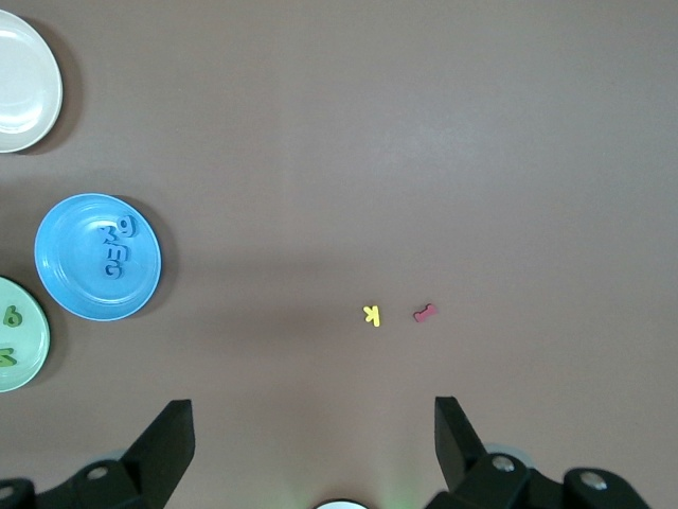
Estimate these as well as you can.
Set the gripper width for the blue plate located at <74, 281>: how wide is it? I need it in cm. 19.6
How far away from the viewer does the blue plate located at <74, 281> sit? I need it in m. 0.643
